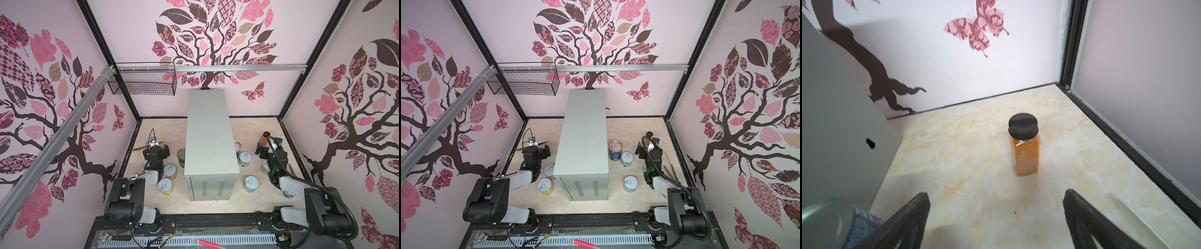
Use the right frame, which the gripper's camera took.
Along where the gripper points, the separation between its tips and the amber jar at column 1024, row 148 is 10.2 centimetres.
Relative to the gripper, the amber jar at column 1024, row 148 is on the right.
